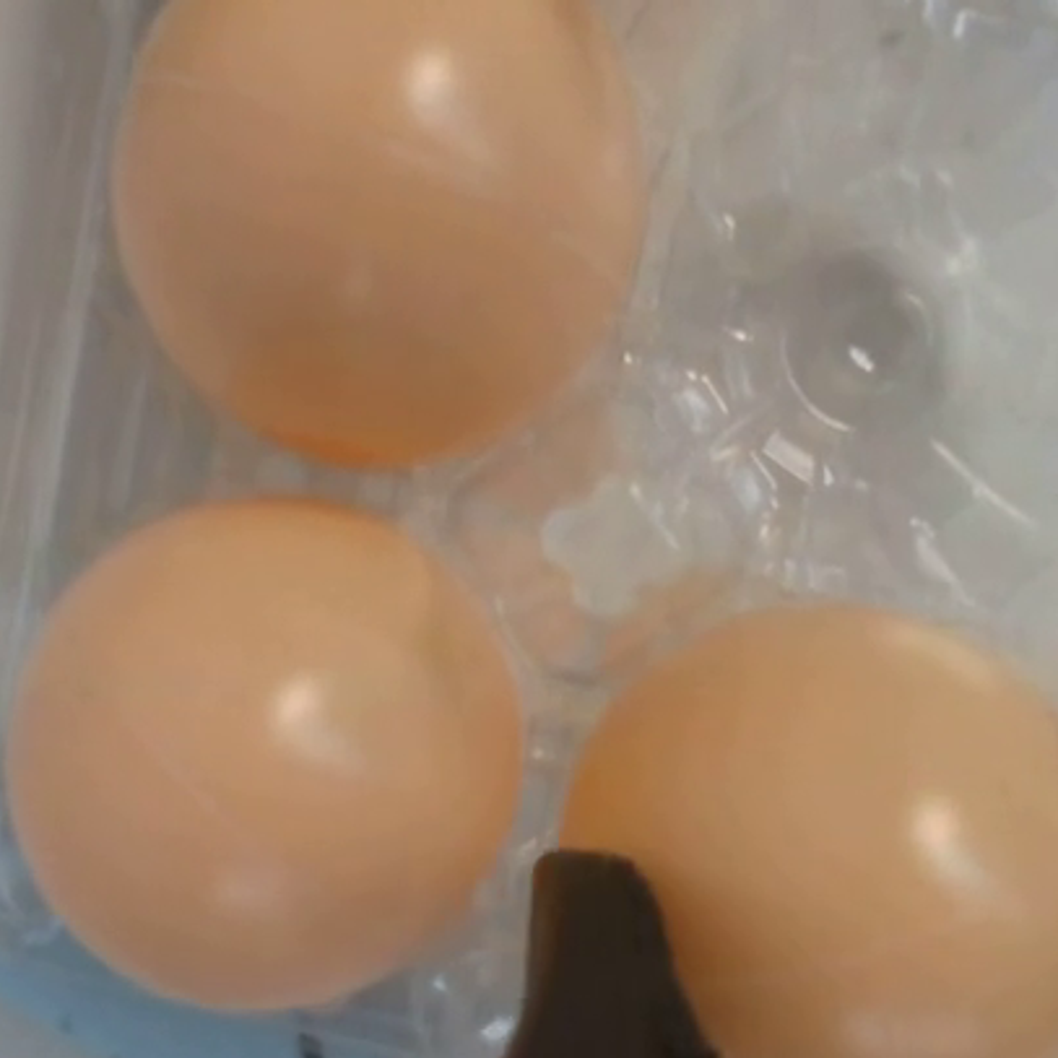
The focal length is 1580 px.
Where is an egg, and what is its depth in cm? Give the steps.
Position in the image: (266, 734)
Edge pixels: (9, 756), (521, 756)
Apparent span = 521 − 9 = 512 px
True span ≈ 4.4 cm
Depth = focal length × true span / apparent span = 1580 × 4.4 / 512 = 13.6 cm
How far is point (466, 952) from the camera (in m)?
0.183
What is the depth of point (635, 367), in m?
0.170
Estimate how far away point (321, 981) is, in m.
0.134
